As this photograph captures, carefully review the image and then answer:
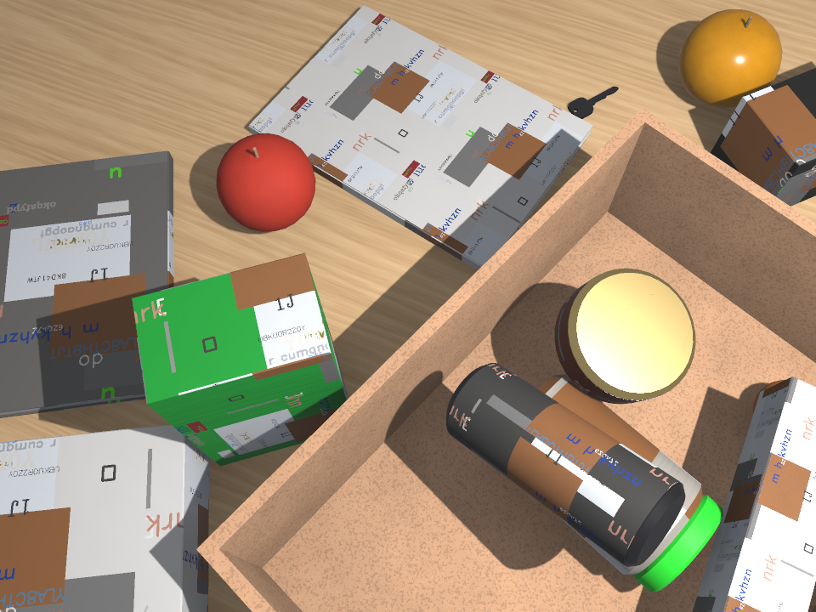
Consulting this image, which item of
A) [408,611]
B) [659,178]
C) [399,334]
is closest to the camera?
[408,611]

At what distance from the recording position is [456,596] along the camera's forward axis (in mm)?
504

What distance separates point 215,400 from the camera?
42.6cm

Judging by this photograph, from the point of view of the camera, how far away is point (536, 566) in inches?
20.08

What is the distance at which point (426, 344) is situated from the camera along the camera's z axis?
45.8 centimetres

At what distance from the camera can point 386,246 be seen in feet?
2.021

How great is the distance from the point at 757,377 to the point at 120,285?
0.492 m

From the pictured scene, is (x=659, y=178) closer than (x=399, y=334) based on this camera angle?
Yes

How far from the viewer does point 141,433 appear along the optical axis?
1.623 ft

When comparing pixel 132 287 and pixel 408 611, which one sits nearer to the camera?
pixel 408 611

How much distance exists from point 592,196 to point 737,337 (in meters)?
0.160

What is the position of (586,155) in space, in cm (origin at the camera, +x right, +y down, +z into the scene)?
(15.3, -12.9, 64.8)

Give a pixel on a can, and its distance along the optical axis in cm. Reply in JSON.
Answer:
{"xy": [625, 337], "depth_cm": 47.2}

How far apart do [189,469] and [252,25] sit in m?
0.433

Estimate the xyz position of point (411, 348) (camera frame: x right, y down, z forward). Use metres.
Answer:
(0.002, 0.026, 0.451)

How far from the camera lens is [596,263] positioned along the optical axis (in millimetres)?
602

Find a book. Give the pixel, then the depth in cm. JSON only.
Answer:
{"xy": [80, 278], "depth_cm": 59.7}

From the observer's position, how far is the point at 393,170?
633 millimetres

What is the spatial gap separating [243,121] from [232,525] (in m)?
0.388
